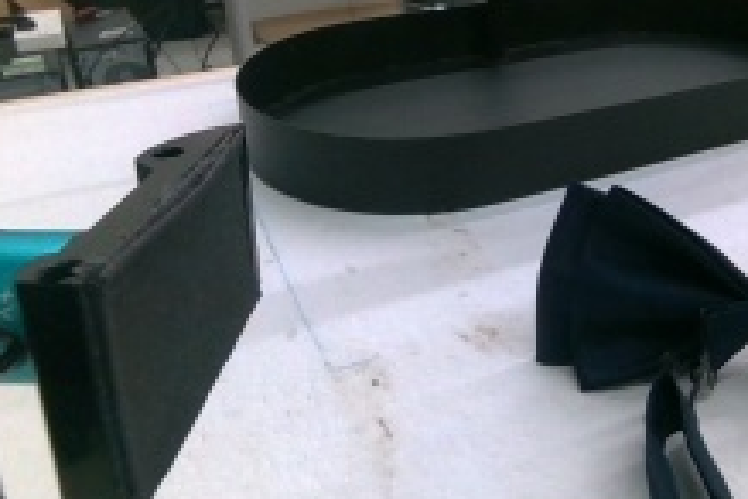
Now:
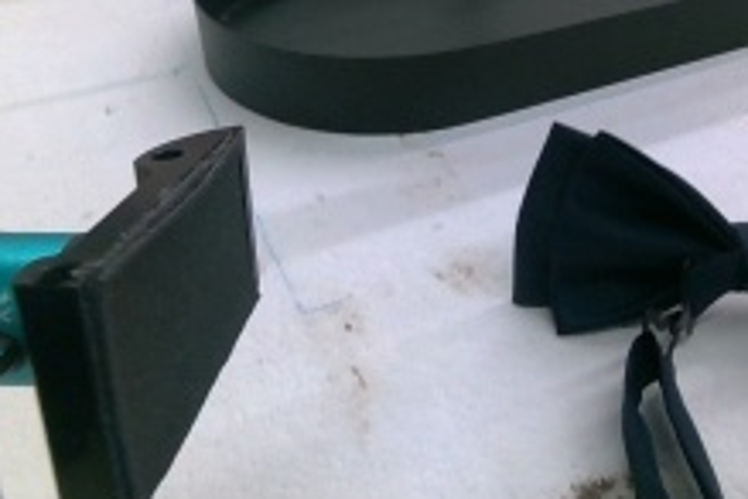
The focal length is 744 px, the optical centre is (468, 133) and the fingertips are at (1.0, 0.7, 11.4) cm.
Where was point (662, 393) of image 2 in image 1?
[686, 441]
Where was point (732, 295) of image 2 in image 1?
out of view
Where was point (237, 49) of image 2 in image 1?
[274, 136]
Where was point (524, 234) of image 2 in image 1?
[544, 289]
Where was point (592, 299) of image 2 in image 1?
[614, 353]
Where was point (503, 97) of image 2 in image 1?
[526, 180]
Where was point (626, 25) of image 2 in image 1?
[642, 111]
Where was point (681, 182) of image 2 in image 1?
[696, 236]
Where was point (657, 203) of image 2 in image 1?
[673, 255]
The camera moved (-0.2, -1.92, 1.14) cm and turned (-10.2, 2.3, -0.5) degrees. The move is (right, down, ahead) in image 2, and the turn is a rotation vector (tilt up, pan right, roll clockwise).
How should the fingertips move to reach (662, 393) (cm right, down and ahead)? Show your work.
Same point in image 1: (686, 441)
Lens distortion: small
With the camera's turn undone = (686, 441) rotated by (10.2, -2.3, 0.5) degrees = (641, 294)
Parallax in y = 294 - 393 = -99 px
Pixels from centre = 294 - 133 = 161 px
Depth = (focal length * move down - pixels from centre * move ahead) / parallax = (744 * (-1.92) - 161 * 1.14) / (-99) = (-1428.48 - 183.54) / (-99) = -1612.02 / (-99) = 16.3 cm
Right of the camera = (x - centre x) * depth / focal length = (662 - 468) * 16.3 / 744 = 4.3 cm
Down from the camera = (y - centre y) * depth / focal length = (393 - 133) * 16.3 / 744 = 5.7 cm
From the fingertips = (right, down, depth) - fingertips = (4.3, 5.7, 16.3) - (1.0, 0.7, 11.4) = (3.3, 5.0, 4.9) cm
Between the fingers? no
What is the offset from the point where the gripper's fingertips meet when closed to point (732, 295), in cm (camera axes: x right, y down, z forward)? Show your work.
Same point in image 1: out of view, so can't triangulate
Depth by eye: about 19.5 cm
Right of the camera = (x - centre x) * depth / focal length = (732 - 468) * 19.5 / 744 = 6.9 cm
Down from the camera = (y - centre y) * depth / focal length = (295 - 133) * 19.5 / 744 = 4.2 cm
From the fingertips = (right, down, depth) - fingertips = (6.9, 4.2, 19.5) - (1.0, 0.7, 11.4) = (5.9, 3.5, 8.1) cm
Between the fingers? no
